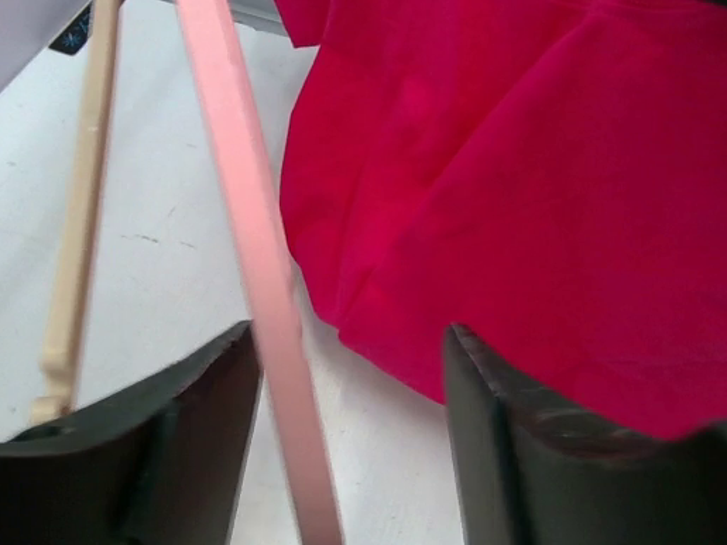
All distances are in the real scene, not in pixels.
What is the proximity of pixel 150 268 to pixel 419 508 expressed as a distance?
292mm

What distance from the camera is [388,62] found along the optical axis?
37.7 cm

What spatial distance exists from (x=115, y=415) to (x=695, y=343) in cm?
21.2

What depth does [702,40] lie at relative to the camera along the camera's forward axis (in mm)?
176

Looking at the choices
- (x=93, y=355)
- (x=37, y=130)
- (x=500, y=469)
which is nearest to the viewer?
(x=500, y=469)

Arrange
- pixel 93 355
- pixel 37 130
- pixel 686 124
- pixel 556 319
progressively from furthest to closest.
pixel 37 130, pixel 93 355, pixel 556 319, pixel 686 124

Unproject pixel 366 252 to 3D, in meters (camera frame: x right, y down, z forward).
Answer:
(0.002, -0.013, 0.359)

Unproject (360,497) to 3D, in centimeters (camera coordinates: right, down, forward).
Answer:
(-0.2, 16.1, 39.5)

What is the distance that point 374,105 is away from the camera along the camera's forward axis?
1.293ft

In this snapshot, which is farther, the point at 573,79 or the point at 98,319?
the point at 98,319

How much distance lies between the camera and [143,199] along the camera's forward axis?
50.6 cm

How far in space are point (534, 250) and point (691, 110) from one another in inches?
3.61

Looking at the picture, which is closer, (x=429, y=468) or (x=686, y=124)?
(x=686, y=124)

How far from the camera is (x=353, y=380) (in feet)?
1.425

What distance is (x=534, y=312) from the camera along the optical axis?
0.272m

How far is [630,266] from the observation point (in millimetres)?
224

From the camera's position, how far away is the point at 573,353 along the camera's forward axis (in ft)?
0.860

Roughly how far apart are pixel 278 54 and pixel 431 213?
38.4 cm

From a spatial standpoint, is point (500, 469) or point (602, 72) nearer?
point (500, 469)

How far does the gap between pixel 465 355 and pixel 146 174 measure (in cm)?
47.2

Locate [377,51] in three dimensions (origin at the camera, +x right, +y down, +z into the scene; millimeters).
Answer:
(10, -154, 386)

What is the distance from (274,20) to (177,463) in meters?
0.647

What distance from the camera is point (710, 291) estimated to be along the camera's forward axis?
0.664ft
